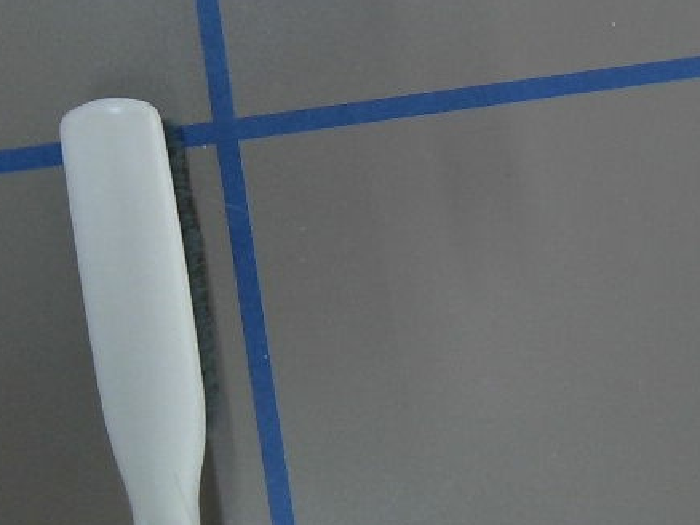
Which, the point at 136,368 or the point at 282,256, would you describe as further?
the point at 282,256

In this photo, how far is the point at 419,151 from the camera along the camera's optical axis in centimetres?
33.7

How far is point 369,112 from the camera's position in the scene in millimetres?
337

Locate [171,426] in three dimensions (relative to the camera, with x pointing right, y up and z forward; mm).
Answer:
(-68, -63, 287)

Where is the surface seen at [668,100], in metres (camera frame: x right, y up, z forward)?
(0.151, 0.077, 0.342)

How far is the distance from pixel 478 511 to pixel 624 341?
10.3 cm

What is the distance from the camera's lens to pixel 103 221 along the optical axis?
11.23 inches

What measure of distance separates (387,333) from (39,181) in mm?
167

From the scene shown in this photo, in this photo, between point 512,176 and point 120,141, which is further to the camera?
point 512,176

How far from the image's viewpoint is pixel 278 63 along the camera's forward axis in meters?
0.34

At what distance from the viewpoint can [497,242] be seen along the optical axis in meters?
0.34

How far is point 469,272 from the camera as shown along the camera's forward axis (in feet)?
1.11

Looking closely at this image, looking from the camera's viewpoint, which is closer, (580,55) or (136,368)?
(136,368)

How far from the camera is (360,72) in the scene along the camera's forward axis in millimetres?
337

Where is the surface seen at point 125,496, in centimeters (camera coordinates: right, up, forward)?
(-9.8, -10.2, 32.8)

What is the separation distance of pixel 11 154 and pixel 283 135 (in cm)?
11.8

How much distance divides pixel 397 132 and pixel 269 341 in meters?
0.11

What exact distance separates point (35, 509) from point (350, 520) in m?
0.14

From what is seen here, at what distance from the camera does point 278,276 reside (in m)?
0.33

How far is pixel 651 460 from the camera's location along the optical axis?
1.112ft

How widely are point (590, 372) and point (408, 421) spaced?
88 millimetres
